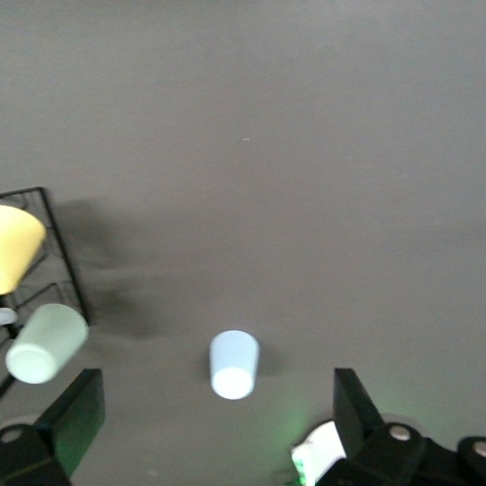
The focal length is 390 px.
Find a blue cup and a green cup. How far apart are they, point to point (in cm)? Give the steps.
Blue cup: at (234, 365), depth ≈ 56.1 cm
Green cup: at (45, 345), depth ≈ 46.9 cm
Offset across the image ≈ 23.3 cm
Depth offset = 56.1 - 46.9 = 9.2 cm
Total distance = √(offset across the image² + depth offset²) = √(23.3² + 9.2²) = 25.1 cm
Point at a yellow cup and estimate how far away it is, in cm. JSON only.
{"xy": [0, 248], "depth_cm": 42.4}
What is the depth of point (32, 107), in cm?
50.3
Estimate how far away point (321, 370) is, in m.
0.656
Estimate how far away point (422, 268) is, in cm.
58.3
